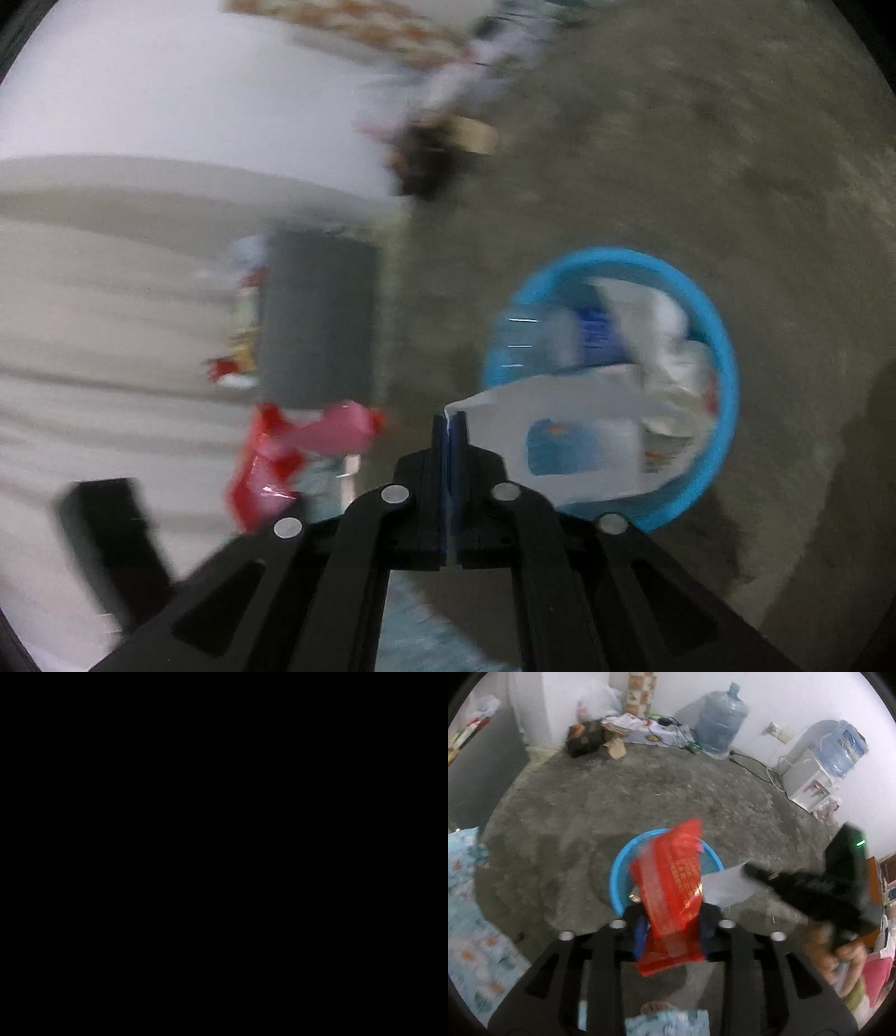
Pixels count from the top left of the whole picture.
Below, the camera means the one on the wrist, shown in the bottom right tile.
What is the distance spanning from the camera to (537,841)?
0.502 m

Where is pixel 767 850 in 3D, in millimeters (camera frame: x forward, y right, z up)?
(722, 444, -1)

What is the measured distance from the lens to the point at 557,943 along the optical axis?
2.28 inches

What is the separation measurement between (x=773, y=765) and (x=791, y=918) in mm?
1059

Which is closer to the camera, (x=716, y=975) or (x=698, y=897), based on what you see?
(x=698, y=897)

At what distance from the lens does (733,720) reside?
682 mm

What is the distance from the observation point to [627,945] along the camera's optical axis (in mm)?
66

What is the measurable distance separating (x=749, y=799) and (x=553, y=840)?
933 millimetres

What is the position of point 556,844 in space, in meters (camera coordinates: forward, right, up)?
(0.519, -0.424, 0.021)

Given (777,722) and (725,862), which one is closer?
(725,862)

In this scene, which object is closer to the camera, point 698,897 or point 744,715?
point 698,897

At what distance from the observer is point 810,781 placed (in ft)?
2.522

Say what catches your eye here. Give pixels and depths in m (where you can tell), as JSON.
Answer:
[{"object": "blue basket", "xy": [619, 868], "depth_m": 0.336}, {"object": "concrete floor", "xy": [644, 789], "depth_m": 0.690}, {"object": "red wrapper", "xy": [672, 893], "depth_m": 0.087}, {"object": "sheet", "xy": [725, 888]}, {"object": "floral-covered bench", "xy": [473, 918]}]

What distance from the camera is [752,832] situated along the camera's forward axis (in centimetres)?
73.9

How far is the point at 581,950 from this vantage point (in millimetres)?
61

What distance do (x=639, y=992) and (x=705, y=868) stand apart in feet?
1.488

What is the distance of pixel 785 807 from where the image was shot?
90.0cm

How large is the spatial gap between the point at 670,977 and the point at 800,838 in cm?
98.6
